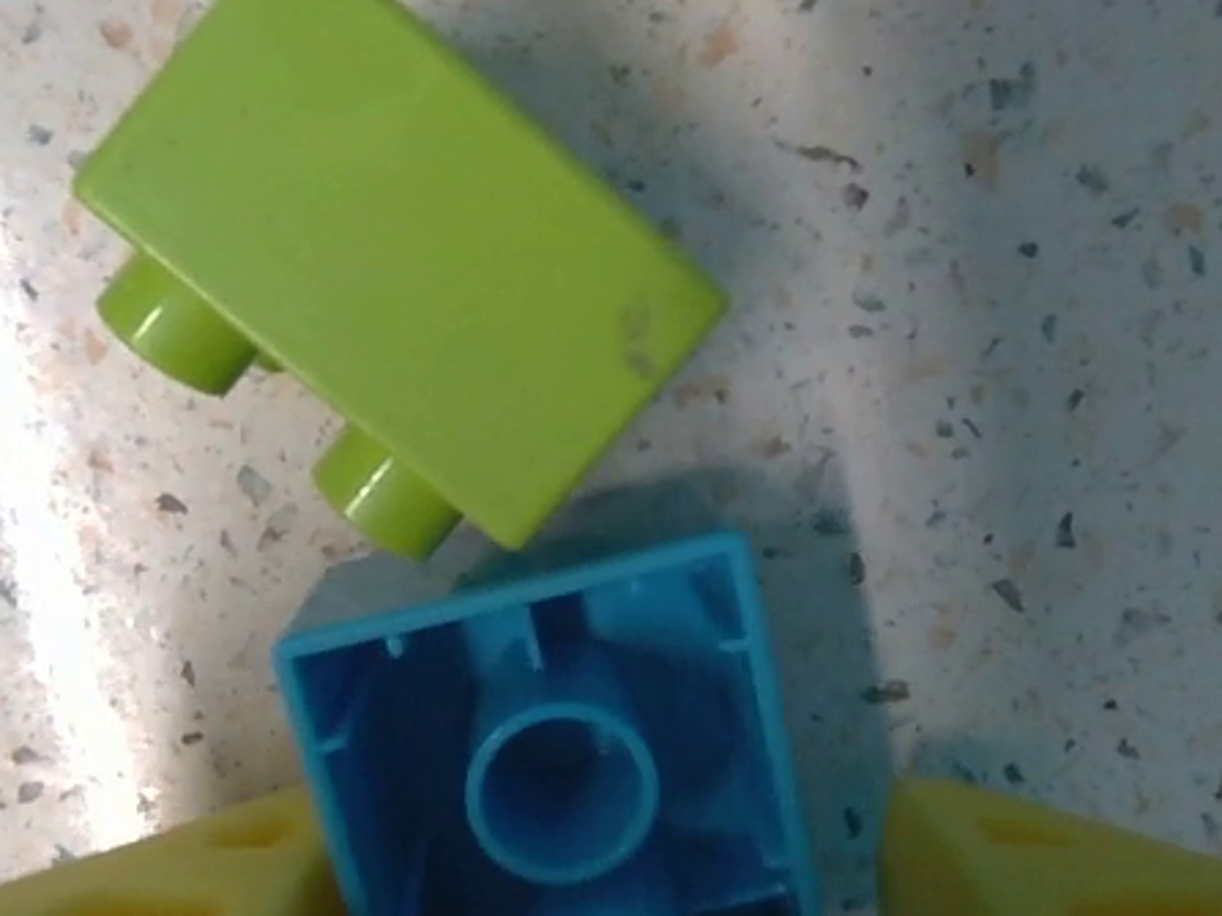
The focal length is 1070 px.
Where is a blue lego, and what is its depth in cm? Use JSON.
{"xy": [550, 761], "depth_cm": 8.0}
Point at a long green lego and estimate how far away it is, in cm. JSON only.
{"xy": [345, 217], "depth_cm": 5.7}
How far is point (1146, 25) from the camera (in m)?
0.091
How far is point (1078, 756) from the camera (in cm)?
10.0
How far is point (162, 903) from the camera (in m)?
0.070
